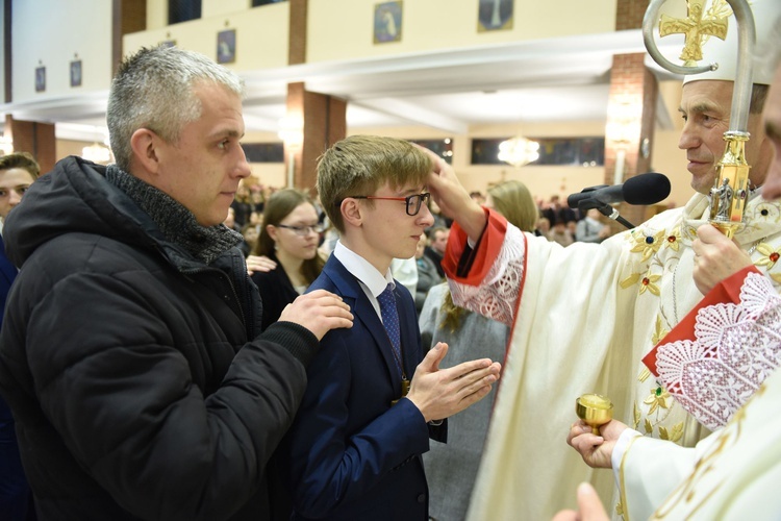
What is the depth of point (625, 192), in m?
1.44
